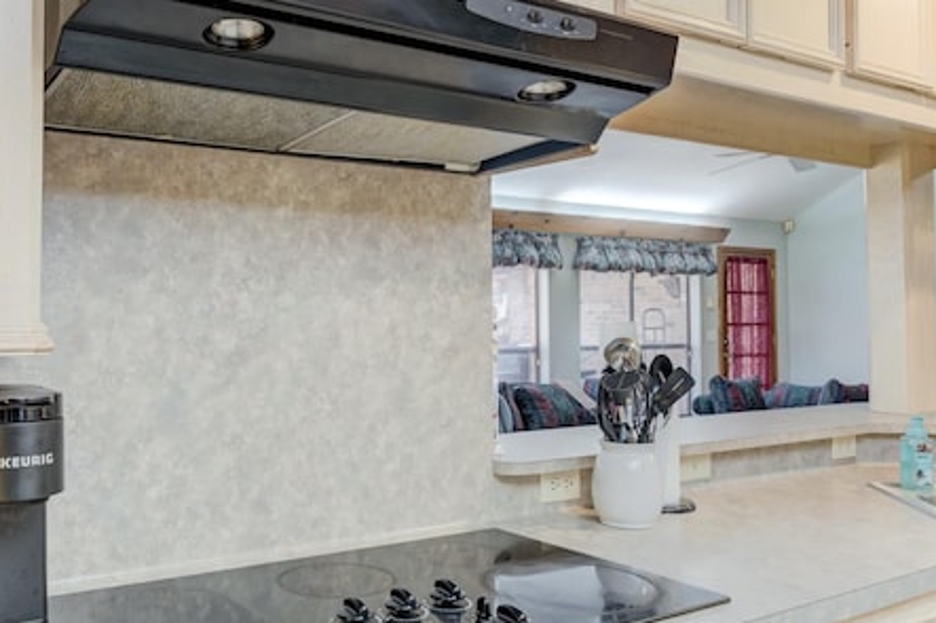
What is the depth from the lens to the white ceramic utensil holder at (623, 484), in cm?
167.5
